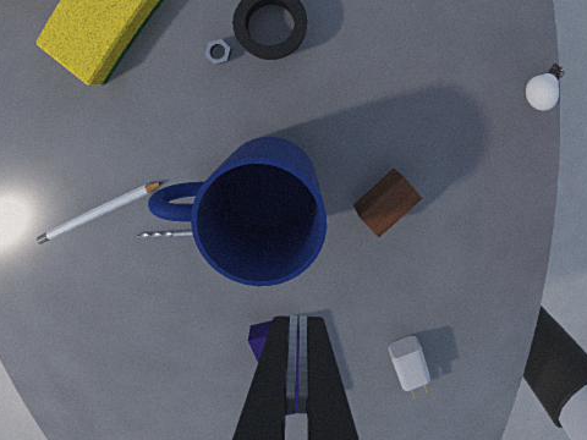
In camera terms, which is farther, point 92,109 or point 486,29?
point 92,109

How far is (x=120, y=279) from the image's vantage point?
30.5 centimetres

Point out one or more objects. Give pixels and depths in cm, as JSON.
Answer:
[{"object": "nut", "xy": [212, 47], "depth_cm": 24.1}, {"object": "mug", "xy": [253, 213], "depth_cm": 28.2}, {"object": "sponge", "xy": [94, 34], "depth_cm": 21.6}, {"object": "pencil", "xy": [98, 212], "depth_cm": 27.8}, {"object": "plug", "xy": [410, 363], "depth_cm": 30.0}, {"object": "block", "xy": [387, 202], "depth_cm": 25.4}]

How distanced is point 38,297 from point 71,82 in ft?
0.683

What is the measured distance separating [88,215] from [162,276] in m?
0.079

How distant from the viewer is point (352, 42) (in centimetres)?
24.5

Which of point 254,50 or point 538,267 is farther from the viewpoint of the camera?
point 538,267

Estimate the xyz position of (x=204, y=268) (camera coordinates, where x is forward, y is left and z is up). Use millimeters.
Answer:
(301, 71, -39)

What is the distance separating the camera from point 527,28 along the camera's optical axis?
9.30 inches

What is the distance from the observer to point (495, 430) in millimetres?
374

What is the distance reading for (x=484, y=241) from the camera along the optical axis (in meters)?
0.293

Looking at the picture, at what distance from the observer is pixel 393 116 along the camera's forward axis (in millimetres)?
262

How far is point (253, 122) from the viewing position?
0.264 metres

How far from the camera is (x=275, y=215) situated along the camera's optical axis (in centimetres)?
28.2

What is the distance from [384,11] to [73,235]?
0.303 metres

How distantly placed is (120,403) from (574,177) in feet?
3.855

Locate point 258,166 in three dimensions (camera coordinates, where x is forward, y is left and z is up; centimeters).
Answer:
(27.1, 2.5, 3.8)

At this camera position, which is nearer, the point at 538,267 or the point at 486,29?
the point at 486,29
